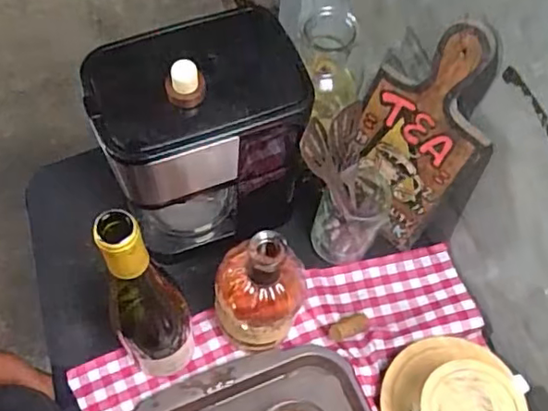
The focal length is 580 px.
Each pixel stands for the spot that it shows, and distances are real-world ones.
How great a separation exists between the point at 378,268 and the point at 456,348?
0.439 feet

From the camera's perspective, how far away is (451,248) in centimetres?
73.4

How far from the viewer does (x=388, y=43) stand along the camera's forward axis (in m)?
0.751

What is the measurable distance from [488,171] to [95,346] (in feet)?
1.582

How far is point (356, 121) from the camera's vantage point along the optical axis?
70.0 centimetres

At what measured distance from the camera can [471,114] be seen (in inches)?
23.78

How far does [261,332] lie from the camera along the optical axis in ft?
1.945

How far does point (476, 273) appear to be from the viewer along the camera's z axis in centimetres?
70.5

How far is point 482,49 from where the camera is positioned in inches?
21.97

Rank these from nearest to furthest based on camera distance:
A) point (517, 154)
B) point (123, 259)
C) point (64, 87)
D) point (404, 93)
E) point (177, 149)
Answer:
point (123, 259) < point (177, 149) < point (517, 154) < point (404, 93) < point (64, 87)

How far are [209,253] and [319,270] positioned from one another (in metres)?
0.138

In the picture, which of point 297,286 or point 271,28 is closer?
point 271,28

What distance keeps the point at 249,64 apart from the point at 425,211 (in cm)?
29.2

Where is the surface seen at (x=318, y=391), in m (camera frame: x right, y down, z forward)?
(0.049, 0.208, 0.648)

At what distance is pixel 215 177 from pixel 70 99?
126.8 centimetres

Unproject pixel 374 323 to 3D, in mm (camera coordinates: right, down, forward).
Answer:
(122, 144, 707)

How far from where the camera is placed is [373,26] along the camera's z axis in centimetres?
78.2

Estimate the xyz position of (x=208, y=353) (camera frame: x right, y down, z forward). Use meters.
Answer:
(-0.076, 0.171, 0.666)

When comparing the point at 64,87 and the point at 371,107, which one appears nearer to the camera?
the point at 371,107

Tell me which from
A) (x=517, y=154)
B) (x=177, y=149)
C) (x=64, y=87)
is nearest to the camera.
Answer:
(x=177, y=149)

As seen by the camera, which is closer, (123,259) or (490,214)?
(123,259)

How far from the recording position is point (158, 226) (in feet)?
2.215

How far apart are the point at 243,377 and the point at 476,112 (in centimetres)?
37.7
